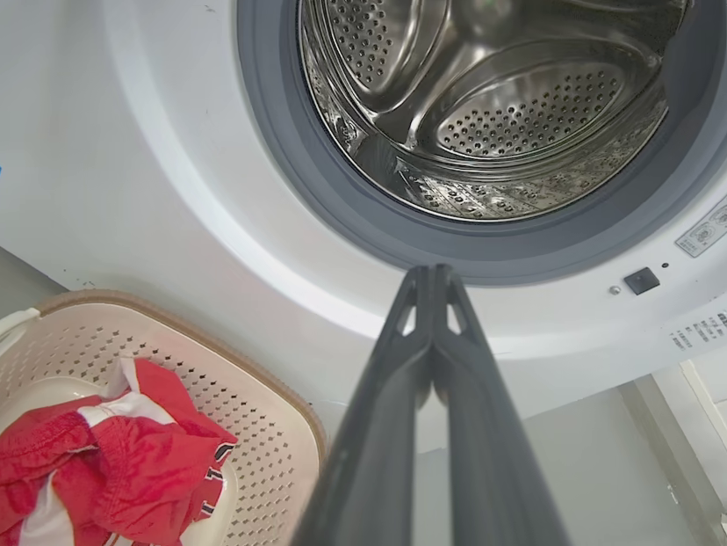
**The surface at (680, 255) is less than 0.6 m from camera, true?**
Yes.

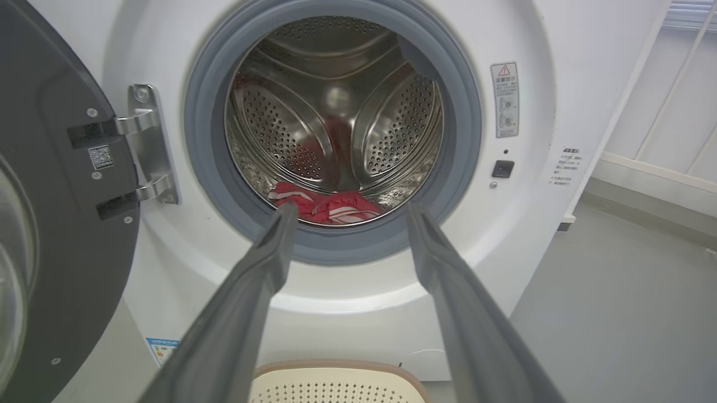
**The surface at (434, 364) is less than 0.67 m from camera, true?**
Yes.

